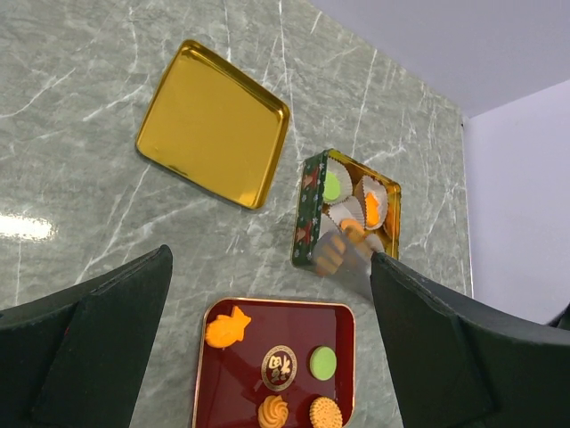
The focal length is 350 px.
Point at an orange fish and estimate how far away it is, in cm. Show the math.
Location: (226, 330)
Opposite edges: (205, 341), (248, 317)
Size in the image = sqrt((248 - 205)^2 + (341 - 317)^2) = 49 px
True size ≈ 6.0 cm
Distance from the camera = focal length * true size / size in the image = 350 * 6.0 / 49 = 42.9 cm
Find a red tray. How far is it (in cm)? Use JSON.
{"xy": [232, 388], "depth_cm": 40.9}
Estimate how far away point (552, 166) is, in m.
0.75
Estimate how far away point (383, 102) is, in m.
0.69
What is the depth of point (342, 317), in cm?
52.1
